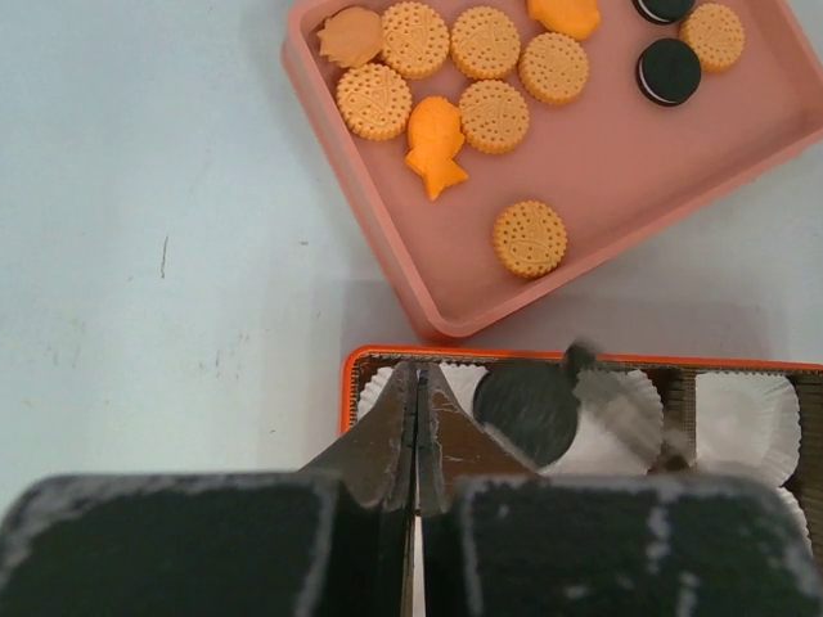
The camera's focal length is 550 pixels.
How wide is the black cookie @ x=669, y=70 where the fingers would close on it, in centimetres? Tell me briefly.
Width-wise, the black cookie @ x=669, y=70 comes in at 4.5 cm.

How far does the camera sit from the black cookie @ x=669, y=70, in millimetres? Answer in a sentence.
The distance between the lens and the black cookie @ x=669, y=70 is 386 mm.

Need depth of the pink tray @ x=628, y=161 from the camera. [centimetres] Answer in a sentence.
Seen from the camera, the pink tray @ x=628, y=161 lies at a depth of 38.6 cm.

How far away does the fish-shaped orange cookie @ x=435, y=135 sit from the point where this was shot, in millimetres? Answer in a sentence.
The fish-shaped orange cookie @ x=435, y=135 appears at a camera distance of 342 mm.

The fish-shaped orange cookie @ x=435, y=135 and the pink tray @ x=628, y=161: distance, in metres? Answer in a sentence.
The actual distance between the fish-shaped orange cookie @ x=435, y=135 and the pink tray @ x=628, y=161 is close to 0.143 m.

